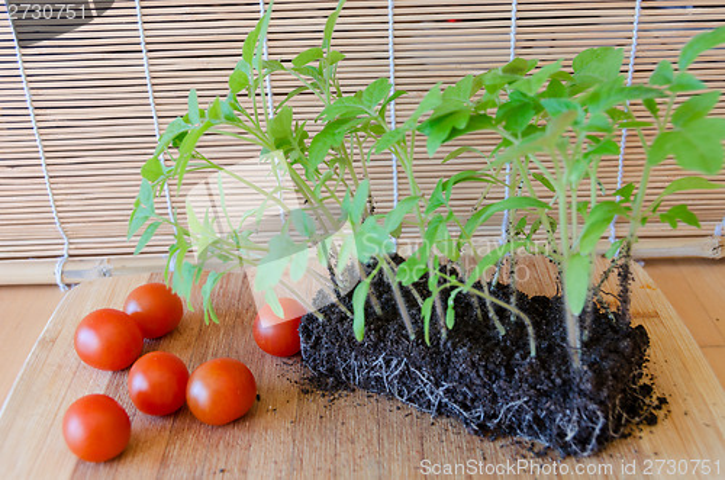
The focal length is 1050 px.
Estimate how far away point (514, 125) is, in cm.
37.6
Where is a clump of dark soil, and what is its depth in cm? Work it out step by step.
Pixel: (492, 369)
Edge pixels: (300, 337), (663, 400)
Size in pixels = √((663 - 300)² + (400 - 337)²) = 368 px
True size ≈ 15.5 cm
Depth = focal length · true size / size in pixels = 1050 · 15.5 / 368 = 44.2 cm
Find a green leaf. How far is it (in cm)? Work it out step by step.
Pixel: (500, 208)
Edge pixels: (461, 232), (547, 203)
Size in pixels = √((547 - 461)² + (232 - 203)²) = 91 px
True size ≈ 3.5 cm
Depth = focal length · true size / size in pixels = 1050 · 3.5 / 91 = 40.4 cm
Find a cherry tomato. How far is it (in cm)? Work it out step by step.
Pixel: (221, 390)
Edge pixels: (189, 406), (253, 376)
Size in pixels = √((253 - 189)² + (406 - 376)²) = 71 px
True size ≈ 3.0 cm
Depth = focal length · true size / size in pixels = 1050 · 3.0 / 71 = 44.4 cm
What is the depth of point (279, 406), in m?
0.468
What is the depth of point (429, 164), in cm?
57.5
